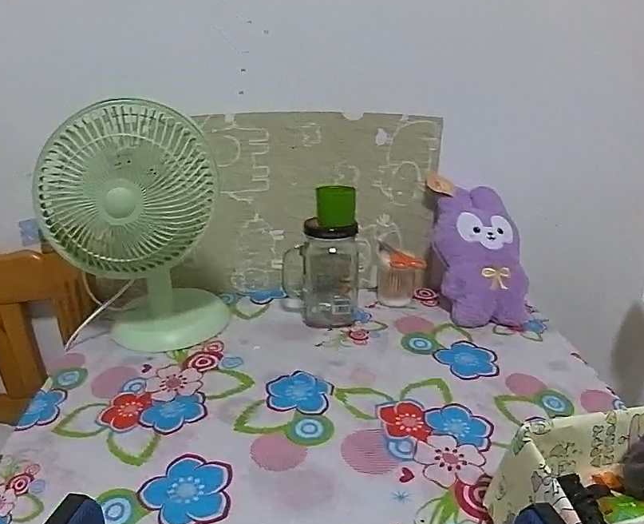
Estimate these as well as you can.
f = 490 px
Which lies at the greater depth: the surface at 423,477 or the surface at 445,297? The surface at 445,297 is more distant.
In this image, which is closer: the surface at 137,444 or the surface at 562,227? The surface at 137,444 sits closer.
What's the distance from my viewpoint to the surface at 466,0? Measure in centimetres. 66.9 centimetres from the camera.
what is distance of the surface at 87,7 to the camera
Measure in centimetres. 61.5 centimetres or so.
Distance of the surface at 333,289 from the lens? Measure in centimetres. 65.1 centimetres.
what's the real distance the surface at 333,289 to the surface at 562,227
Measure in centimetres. ~45.1 centimetres
